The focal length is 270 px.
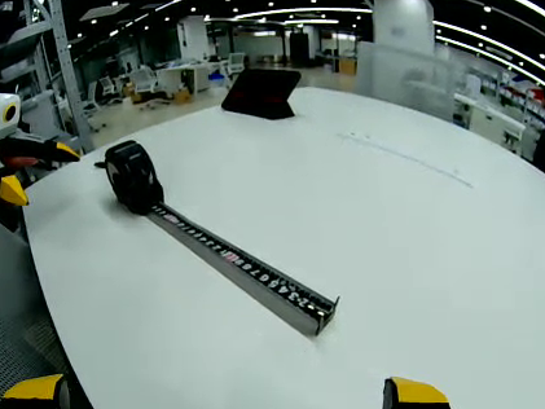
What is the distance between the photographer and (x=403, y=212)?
32.2 cm

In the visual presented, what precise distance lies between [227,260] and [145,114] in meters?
4.340

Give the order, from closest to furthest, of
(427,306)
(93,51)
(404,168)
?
(427,306)
(404,168)
(93,51)

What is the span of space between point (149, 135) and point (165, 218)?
1.284ft

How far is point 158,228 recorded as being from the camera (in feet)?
0.936

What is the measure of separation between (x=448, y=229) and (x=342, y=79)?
5382 mm

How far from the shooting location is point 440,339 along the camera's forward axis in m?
0.174

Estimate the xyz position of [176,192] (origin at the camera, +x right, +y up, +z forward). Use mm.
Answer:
(-127, 18, 352)

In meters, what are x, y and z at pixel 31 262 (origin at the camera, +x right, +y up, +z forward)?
(-0.325, -0.067, 0.261)

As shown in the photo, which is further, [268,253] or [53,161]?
[53,161]

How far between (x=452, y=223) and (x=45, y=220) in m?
0.579

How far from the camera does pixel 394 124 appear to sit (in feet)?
2.220

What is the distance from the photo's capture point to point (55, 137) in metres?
0.913

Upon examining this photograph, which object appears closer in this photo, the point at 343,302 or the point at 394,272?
the point at 343,302

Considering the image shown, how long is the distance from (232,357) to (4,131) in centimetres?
41.1

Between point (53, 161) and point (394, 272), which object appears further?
point (53, 161)

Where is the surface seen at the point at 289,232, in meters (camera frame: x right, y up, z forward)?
(0.018, -0.029, 0.283)

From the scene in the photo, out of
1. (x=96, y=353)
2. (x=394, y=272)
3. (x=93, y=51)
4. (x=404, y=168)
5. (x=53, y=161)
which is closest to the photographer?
(x=96, y=353)

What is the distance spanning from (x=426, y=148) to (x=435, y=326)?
476 millimetres

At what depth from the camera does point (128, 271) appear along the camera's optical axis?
0.229m

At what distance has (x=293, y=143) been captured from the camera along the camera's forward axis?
507 mm

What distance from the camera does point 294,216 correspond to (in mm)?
307

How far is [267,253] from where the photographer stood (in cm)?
25.6
